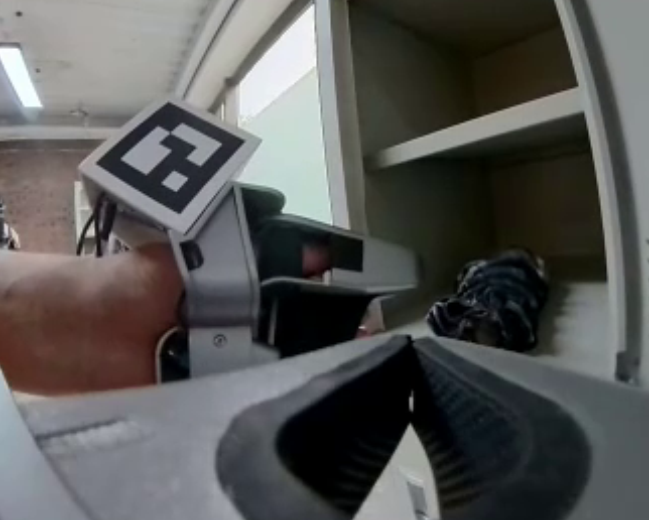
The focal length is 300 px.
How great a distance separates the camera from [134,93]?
3535 millimetres

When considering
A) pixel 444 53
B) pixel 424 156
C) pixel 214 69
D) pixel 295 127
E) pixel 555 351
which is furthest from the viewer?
pixel 214 69

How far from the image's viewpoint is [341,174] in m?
0.330

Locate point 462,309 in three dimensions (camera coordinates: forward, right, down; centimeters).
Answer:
(24.5, 11.5, 4.6)

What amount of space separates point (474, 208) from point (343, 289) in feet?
1.562

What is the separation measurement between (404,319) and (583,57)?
1.087 ft

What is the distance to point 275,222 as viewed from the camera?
0.150 m

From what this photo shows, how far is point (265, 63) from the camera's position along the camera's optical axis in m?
2.342

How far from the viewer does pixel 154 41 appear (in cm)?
247.2

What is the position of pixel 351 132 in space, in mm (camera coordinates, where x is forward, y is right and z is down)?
(326, 27, -145)

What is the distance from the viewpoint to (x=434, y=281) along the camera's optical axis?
1.498 feet

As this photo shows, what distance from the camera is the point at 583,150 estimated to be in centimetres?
37.1

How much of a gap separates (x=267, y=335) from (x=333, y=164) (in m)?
0.241

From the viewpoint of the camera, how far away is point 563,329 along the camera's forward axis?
0.239m

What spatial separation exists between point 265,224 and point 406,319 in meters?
0.274

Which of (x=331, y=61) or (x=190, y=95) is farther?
(x=190, y=95)

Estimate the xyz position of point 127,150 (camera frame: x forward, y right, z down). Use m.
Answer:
(0.123, -0.088, -0.043)

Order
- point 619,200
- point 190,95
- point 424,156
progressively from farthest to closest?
point 190,95, point 424,156, point 619,200

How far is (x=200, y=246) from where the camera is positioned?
0.119m

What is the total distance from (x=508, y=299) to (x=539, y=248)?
1.214ft

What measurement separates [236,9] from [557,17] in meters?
2.301

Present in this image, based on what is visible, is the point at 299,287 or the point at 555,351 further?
the point at 555,351

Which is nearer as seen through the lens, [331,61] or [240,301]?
[240,301]
